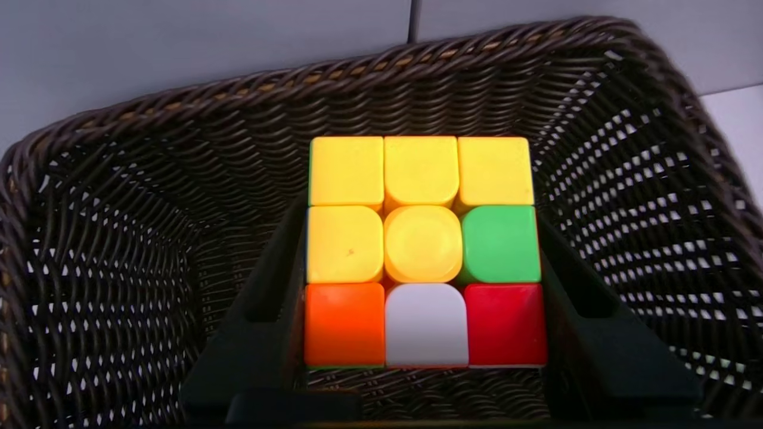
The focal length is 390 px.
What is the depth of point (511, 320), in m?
0.091
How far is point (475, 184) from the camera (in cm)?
9.9
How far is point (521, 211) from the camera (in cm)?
9.8
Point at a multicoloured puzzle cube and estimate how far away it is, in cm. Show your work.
Location: (425, 295)
Edge pixels: (307, 252), (539, 252)
Apparent size = 539 − 307 = 232 px
Real size ≈ 5.7 cm
Depth = focal length × real size ÷ apparent size = 390 × 5.7 ÷ 232 = 9.6 cm
